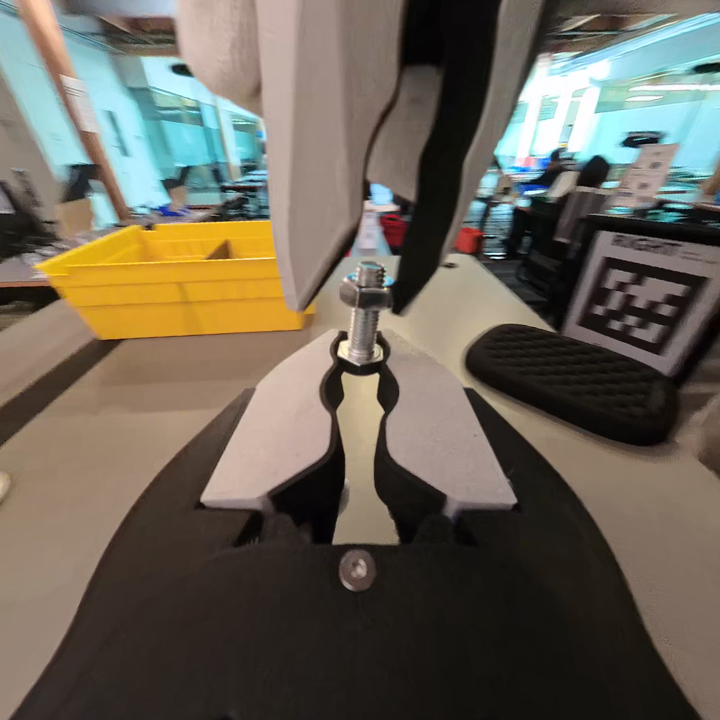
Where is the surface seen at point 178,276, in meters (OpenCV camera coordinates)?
(-0.209, -0.096, 0.347)

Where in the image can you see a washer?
(389, 281)

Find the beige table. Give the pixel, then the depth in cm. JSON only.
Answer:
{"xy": [117, 428], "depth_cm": 27.3}

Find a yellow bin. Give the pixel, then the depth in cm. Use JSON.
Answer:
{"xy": [175, 288], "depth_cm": 35.8}

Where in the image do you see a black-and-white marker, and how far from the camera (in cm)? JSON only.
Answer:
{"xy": [642, 303], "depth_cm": 55.4}

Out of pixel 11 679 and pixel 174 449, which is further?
pixel 174 449

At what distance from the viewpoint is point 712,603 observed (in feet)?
0.532

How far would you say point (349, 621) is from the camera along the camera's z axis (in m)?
0.043

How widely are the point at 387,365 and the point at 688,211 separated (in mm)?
5014

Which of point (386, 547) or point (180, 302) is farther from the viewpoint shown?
point (180, 302)

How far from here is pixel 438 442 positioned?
7.5 cm

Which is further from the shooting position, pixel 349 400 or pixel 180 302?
pixel 180 302

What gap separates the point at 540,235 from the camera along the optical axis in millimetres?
2247

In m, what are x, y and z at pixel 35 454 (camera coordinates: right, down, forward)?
(-0.270, 0.079, 0.252)

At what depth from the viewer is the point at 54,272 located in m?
0.346

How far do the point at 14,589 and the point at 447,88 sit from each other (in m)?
0.319

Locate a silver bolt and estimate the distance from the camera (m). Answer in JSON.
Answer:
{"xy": [362, 331], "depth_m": 0.101}

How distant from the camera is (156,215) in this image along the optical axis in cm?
320.9

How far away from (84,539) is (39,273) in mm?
2453

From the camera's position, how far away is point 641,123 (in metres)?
4.542

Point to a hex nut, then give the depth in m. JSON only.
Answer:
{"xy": [364, 299], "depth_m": 0.093}

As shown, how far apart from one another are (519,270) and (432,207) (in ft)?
9.557

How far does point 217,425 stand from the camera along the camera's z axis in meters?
0.081
